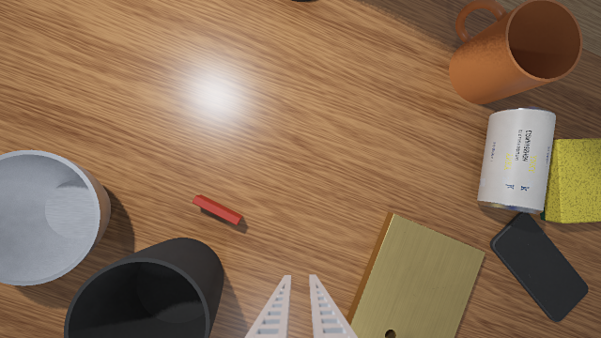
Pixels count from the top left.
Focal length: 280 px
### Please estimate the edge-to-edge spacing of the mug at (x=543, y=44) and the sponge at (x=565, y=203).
0.083m

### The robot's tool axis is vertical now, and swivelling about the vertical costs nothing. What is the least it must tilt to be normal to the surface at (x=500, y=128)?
75 deg

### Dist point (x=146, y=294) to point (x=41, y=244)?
0.122m

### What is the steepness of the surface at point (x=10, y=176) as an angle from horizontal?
70 deg

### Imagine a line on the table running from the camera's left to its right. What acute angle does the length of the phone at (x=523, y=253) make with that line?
49 deg

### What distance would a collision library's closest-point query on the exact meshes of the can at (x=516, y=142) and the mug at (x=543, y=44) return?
0.015m

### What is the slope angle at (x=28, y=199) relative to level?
63 deg

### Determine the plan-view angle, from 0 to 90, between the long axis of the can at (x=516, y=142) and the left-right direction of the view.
80 deg

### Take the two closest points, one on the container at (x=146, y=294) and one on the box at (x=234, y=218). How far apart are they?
0.039m

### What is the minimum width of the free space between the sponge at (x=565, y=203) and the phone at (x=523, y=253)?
0.012m

